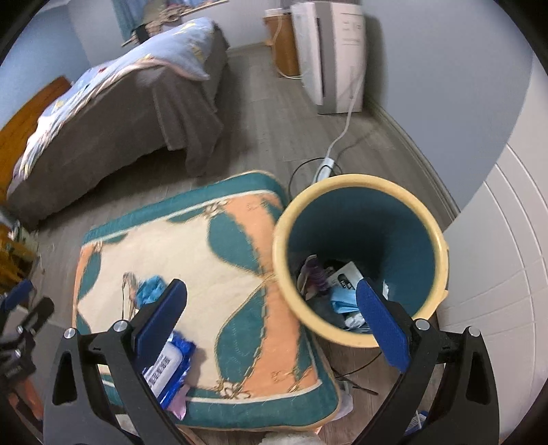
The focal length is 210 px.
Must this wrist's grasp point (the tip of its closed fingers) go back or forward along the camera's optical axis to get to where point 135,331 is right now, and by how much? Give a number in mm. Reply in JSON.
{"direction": "back", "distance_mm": 69}

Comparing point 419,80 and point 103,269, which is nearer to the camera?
point 103,269

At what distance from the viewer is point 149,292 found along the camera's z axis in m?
0.282

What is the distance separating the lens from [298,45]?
821mm

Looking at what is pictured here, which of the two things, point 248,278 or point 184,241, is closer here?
point 248,278

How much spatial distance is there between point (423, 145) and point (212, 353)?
831mm

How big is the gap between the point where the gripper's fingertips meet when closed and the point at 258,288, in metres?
0.160

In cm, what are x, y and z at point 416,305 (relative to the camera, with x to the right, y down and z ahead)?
(20.5, 11.5, 22.9)

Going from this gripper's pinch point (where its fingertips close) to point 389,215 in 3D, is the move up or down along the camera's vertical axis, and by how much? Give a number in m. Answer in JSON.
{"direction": "up", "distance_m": 0.053}

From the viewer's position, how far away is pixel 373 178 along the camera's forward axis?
318mm

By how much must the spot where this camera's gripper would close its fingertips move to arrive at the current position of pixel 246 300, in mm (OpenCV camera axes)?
(-35, 68, 145)

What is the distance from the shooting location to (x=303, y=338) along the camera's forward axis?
9.67 inches

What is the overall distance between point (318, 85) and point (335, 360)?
3.306 feet

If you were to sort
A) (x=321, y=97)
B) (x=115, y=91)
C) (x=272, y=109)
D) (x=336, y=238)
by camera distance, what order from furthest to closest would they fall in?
(x=272, y=109)
(x=321, y=97)
(x=115, y=91)
(x=336, y=238)

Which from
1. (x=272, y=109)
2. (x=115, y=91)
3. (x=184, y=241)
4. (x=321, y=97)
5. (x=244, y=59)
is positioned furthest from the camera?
(x=244, y=59)

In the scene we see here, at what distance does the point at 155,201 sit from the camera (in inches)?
30.25

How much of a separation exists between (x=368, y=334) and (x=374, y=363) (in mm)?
287

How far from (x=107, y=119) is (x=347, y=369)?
111.6cm

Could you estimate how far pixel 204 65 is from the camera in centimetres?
79.4

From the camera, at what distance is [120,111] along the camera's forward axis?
1.792 feet

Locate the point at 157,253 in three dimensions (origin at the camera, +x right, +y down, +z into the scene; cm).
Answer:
(-21.3, 5.4, 35.0)

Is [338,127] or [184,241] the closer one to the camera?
[184,241]

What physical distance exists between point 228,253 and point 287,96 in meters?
1.089

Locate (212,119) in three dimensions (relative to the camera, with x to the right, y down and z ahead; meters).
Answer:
(-0.242, -0.433, 0.768)

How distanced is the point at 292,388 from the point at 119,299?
1.135ft

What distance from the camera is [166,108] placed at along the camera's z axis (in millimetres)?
563

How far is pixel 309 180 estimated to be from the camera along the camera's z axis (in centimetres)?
68.8
